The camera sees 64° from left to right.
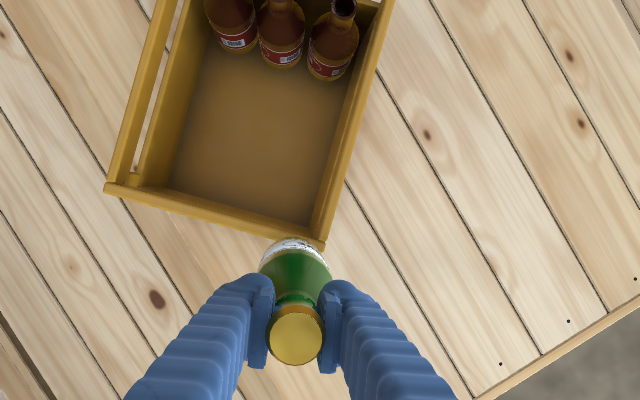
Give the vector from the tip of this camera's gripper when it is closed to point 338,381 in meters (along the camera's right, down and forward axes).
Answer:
(0.043, 0.204, 0.471)

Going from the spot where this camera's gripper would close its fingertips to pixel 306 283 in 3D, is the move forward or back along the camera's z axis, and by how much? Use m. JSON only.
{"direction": "forward", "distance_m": 0.022}

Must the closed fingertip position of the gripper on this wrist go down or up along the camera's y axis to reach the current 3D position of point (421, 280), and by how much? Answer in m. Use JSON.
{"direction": "down", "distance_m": 0.053}

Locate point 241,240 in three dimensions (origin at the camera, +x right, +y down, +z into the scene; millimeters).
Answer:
(-116, 60, 752)

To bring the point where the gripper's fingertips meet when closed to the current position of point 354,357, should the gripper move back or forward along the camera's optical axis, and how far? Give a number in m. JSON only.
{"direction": "back", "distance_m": 0.080}

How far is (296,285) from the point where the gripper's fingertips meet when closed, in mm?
24

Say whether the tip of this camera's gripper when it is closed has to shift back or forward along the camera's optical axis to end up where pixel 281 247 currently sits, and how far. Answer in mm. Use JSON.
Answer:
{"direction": "forward", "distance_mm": 102}

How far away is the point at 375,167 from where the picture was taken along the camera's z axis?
2.504 ft

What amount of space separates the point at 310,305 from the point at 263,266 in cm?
7.7

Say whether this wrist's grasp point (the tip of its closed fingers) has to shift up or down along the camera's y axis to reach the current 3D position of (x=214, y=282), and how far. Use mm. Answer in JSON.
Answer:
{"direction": "down", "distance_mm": 52}

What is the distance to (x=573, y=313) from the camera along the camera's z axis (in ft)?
2.586

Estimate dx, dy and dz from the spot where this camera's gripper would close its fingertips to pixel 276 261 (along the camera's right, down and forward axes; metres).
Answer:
(-0.015, -0.028, 0.053)

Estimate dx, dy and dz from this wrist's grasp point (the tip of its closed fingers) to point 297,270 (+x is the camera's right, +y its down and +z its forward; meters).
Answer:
(0.000, -0.024, 0.036)

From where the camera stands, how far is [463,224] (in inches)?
30.48

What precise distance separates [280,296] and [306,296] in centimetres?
1.6

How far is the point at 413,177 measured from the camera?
0.767 m

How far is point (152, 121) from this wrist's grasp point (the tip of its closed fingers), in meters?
0.385

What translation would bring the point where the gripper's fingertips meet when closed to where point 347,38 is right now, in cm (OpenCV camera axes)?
(4.6, -25.6, 29.0)

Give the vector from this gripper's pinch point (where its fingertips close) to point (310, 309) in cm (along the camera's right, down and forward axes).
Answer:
(1.0, -1.4, -3.5)

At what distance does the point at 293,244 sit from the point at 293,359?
15.6 centimetres
